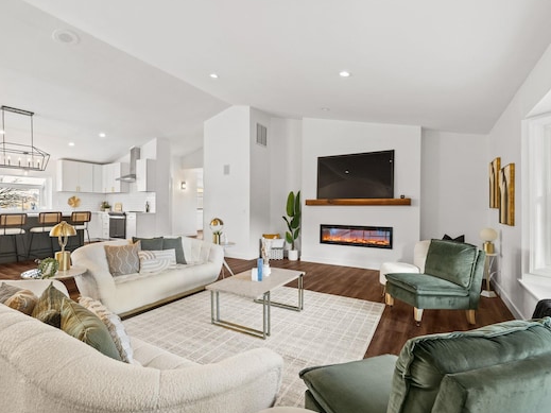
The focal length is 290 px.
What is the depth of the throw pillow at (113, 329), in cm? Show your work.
Opposite edges: (82, 296), (133, 362)
Physical size ≈ 40.9 cm
Apparent size = √((133 - 82)² + (362 - 296)²) = 83 px
Distance = focal length · physical size / apparent size = 290 · 40.9 / 83 = 142.9 cm
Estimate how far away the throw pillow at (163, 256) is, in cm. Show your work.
Opposite edges: (150, 252), (175, 252)
Physical size ≈ 32.2 cm
Apparent size = 175 - 150 = 25 px
Distance = focal length · physical size / apparent size = 290 · 32.2 / 25 = 373.5 cm
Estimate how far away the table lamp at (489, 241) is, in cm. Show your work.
Opposite edges: (488, 228), (488, 254)
Physical size ≈ 36.0 cm
Apparent size = 254 - 228 = 26 px
Distance = focal length · physical size / apparent size = 290 · 36.0 / 26 = 401.5 cm
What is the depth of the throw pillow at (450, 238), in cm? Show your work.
Opposite edges: (441, 238), (464, 238)
Physical size ≈ 38.5 cm
Apparent size = 464 - 441 = 23 px
Distance = focal length · physical size / apparent size = 290 · 38.5 / 23 = 485.4 cm
